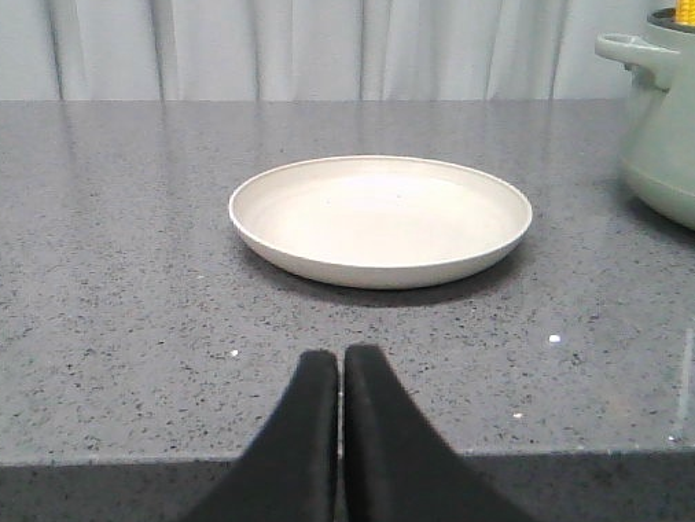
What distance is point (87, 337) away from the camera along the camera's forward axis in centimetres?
34.9

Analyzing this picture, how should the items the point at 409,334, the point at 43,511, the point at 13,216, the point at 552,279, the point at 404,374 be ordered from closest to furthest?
the point at 43,511, the point at 404,374, the point at 409,334, the point at 552,279, the point at 13,216

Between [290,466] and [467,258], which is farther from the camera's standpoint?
[467,258]

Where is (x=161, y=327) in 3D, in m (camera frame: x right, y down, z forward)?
(-0.097, 0.035, 0.356)

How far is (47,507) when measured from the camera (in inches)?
10.89

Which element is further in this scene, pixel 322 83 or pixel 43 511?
pixel 322 83

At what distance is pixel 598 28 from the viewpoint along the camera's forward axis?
819 millimetres

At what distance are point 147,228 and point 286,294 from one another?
14.3cm

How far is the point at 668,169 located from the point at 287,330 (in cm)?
26.9

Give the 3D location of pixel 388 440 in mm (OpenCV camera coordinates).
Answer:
(5, 22, 87)

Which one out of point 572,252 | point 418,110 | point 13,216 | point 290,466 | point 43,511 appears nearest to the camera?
point 290,466

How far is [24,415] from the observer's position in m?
0.293

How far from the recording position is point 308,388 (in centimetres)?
10.1

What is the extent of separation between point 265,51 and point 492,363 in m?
0.614

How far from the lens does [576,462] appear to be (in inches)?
10.97

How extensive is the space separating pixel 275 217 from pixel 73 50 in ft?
1.628

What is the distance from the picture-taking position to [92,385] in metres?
0.312

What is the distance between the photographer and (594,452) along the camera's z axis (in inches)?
10.95

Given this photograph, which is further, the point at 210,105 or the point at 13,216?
the point at 210,105

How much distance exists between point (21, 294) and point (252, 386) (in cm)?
16.6

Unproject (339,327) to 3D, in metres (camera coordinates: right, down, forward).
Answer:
(-0.004, 0.035, 0.356)

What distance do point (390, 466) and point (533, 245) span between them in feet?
1.278

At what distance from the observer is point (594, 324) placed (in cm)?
36.2
